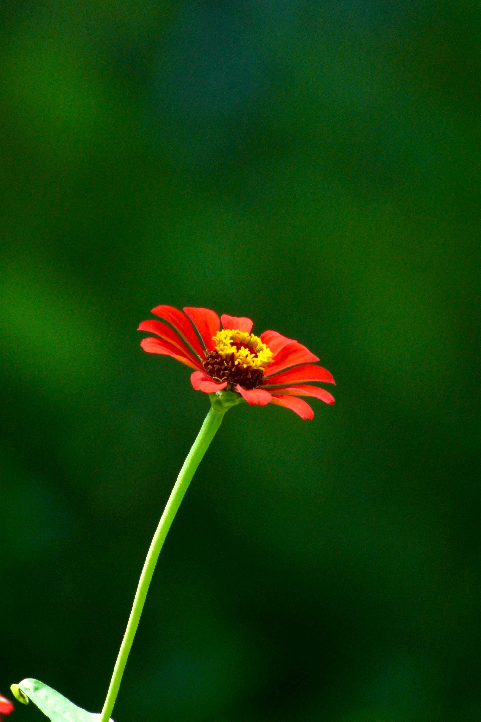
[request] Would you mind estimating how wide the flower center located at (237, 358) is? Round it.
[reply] 2cm
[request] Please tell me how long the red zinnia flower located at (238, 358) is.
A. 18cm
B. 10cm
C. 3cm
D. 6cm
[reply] D
